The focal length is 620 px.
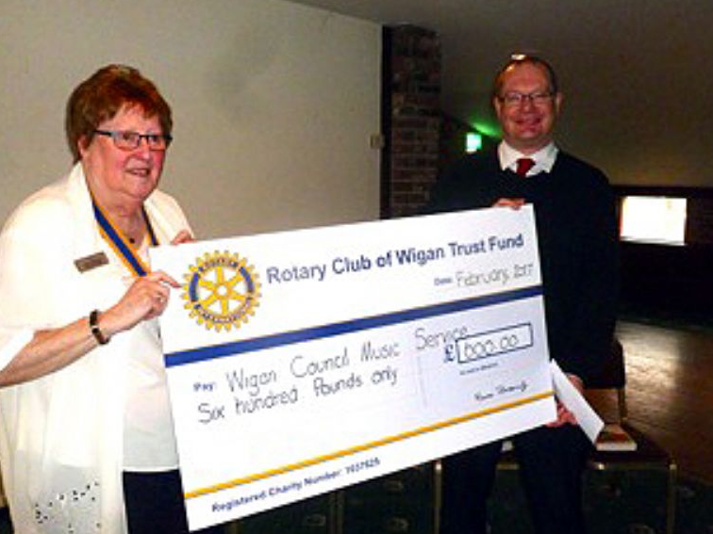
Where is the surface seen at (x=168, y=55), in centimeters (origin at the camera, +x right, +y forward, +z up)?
(-106, 352, 120)

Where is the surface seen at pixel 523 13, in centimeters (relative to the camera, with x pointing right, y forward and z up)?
(120, 441, 181)

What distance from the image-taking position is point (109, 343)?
52.4 inches

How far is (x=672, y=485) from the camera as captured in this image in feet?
7.64

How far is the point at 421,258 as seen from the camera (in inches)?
64.8

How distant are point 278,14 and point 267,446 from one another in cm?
337

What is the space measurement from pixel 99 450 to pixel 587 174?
144 cm

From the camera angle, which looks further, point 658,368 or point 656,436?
point 658,368

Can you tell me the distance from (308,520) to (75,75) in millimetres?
2470

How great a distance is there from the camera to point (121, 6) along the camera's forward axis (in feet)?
10.8

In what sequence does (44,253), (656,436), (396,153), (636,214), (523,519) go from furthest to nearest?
(636,214) → (396,153) → (656,436) → (523,519) → (44,253)

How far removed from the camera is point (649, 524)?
289 centimetres

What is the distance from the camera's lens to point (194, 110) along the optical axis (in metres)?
3.70

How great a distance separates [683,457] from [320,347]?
3085 millimetres

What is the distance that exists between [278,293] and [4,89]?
2228 millimetres

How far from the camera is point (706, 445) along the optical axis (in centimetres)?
381

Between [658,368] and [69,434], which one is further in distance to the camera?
[658,368]

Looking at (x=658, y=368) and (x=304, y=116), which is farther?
(x=658, y=368)

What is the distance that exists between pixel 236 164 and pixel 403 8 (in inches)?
63.5

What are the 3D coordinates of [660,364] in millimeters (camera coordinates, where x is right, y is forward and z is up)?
(2708, 5501, -873)

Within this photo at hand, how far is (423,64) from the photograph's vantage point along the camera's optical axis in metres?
5.03

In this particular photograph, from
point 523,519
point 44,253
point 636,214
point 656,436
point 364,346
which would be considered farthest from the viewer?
point 636,214

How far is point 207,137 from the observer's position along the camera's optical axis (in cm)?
378
